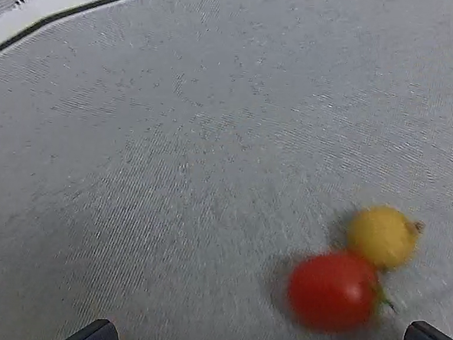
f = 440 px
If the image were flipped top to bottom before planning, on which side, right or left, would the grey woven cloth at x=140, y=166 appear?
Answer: left
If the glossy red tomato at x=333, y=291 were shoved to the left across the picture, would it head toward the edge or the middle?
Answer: the middle
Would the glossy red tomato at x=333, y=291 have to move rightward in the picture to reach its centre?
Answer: no
